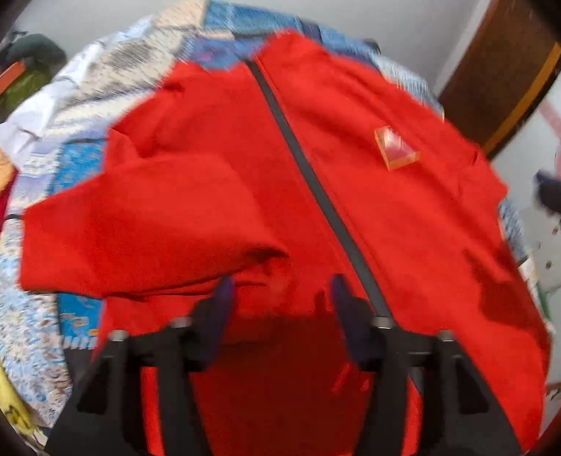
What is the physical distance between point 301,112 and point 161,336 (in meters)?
0.219

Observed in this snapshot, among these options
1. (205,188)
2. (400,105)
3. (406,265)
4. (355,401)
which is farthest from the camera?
(400,105)

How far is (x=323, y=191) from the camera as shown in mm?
186

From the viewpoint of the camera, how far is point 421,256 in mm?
152

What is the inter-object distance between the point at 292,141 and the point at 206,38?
39.2cm

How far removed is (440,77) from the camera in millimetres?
1356

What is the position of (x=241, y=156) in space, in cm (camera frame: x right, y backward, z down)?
(-3.8, -20.8, -6.9)

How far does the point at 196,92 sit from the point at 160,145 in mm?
71

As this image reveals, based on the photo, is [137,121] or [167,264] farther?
[137,121]

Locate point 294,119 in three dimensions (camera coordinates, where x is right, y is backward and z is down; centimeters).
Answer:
(1.3, -20.6, -10.8)

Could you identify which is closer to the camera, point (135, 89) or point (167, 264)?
point (167, 264)

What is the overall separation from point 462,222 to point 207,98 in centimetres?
29.2

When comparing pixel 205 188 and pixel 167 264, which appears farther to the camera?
pixel 205 188

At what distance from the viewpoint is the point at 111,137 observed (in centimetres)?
19.3

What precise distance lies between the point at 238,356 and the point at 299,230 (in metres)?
0.106

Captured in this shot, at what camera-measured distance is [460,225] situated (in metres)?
0.163

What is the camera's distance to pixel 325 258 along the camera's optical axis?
0.533 feet

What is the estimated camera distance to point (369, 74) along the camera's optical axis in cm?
23.4

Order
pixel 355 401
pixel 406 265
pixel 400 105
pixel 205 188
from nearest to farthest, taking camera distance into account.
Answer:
pixel 355 401, pixel 406 265, pixel 205 188, pixel 400 105

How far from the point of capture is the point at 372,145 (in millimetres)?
197

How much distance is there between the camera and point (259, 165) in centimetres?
20.4

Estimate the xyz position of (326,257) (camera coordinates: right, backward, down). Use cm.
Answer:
(3.4, -16.3, 2.2)

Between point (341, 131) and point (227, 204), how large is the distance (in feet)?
0.426
